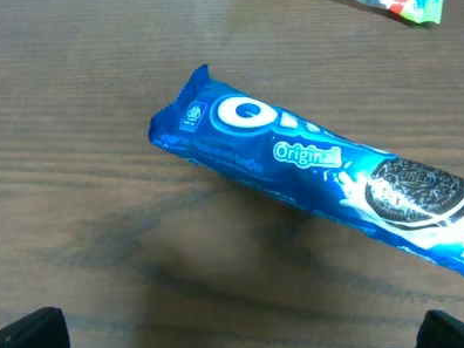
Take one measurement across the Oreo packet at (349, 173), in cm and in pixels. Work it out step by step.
Physical size ≈ 3.8 cm
Endpoints: (330, 218), (362, 144)
Apparent size = sqrt((362 - 330)^2 + (218 - 144)^2) = 81 px
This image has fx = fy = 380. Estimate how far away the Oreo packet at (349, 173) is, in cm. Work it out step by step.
Depth = focal length * physical size / apparent size = 380 * 3.8 / 81 = 17.8 cm
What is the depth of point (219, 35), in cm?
25.7
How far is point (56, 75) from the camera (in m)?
0.247
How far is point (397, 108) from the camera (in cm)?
23.4
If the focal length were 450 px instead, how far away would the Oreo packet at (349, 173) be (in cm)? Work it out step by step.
Depth = focal length * physical size / apparent size = 450 * 3.8 / 81 = 21.1 cm
